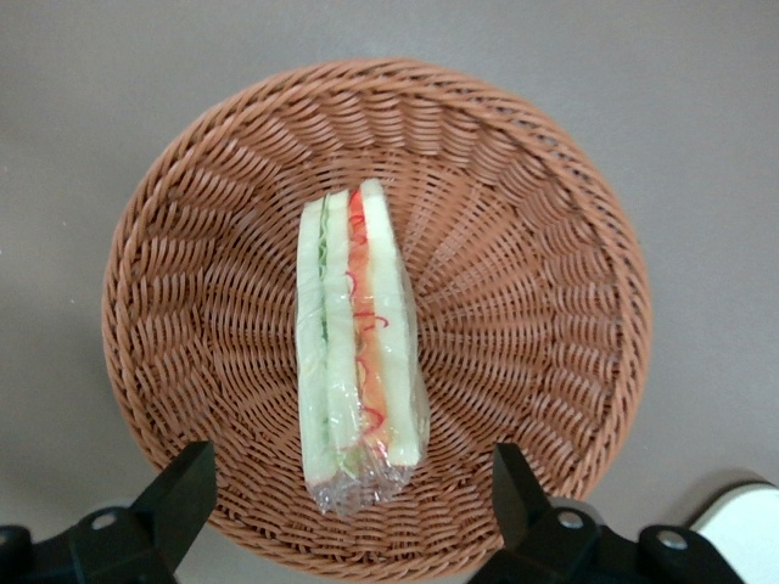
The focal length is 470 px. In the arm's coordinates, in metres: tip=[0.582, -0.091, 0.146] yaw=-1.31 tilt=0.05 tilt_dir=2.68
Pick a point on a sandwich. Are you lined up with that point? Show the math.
Sandwich: pixel (356, 353)
Going straight down, the gripper lands at: (363, 420)
Gap right in the picture ≈ -0.004 m
Gap up in the picture ≈ 0.022 m
Picture right, in the arm's axes = (cos(yaw), sin(yaw)) = (cos(-1.31), sin(-1.31)) = (0.258, -0.966)
Picture up, in the arm's axes = (-sin(yaw), cos(yaw)) = (0.966, 0.258)
Move = gap right * picture right + gap up * picture up = -0.004 * (0.258, -0.966) + 0.022 * (0.966, 0.258) = (0.020, 0.010) m
Goal = tip + move = (0.582, -0.091) + (0.020, 0.010) = (0.602, -0.081) m
Distance to move = sqrt(0.020^2 + 0.010^2) = 0.022 m
Lined up (within 0.02 m)? 0.022 >= 0.02, so no
